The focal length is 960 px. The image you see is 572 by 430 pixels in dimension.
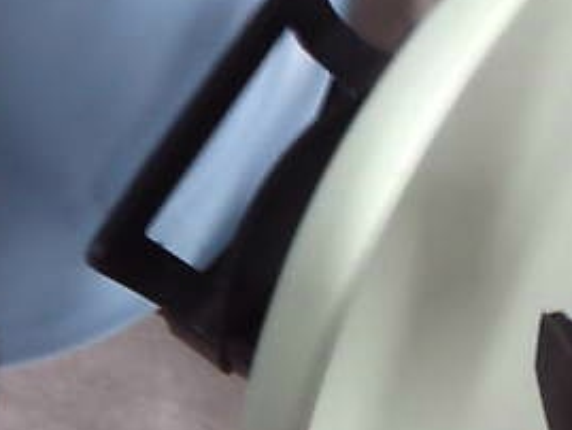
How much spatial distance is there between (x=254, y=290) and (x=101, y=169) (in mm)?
61

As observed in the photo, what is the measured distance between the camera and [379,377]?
16.6cm

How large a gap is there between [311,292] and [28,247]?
0.18m

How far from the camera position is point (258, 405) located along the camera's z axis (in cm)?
12.3

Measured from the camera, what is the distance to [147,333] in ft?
1.08

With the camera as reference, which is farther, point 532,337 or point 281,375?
point 532,337

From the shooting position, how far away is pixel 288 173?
306 millimetres

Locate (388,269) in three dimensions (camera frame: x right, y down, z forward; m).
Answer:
(0.016, 0.009, 0.156)

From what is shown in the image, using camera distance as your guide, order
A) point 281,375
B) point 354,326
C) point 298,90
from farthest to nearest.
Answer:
1. point 298,90
2. point 354,326
3. point 281,375

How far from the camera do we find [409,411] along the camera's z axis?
179mm

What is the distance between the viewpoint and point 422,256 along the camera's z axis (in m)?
0.17

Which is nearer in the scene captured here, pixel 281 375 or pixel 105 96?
pixel 281 375

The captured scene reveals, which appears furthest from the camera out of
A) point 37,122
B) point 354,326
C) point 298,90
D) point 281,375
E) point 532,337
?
point 298,90

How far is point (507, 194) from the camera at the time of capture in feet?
0.60

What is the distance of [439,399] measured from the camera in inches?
7.38

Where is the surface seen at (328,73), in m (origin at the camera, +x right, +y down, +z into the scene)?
(0.014, -0.046, 0.310)

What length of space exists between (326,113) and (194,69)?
0.150ft

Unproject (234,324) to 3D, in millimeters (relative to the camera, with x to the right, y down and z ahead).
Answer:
(-16, 33, 299)

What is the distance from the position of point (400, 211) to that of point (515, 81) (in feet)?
0.11

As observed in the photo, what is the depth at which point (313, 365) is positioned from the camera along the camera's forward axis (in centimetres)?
11.6

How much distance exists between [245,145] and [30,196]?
71mm

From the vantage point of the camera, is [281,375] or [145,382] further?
[145,382]

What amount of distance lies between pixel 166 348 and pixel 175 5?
115 mm
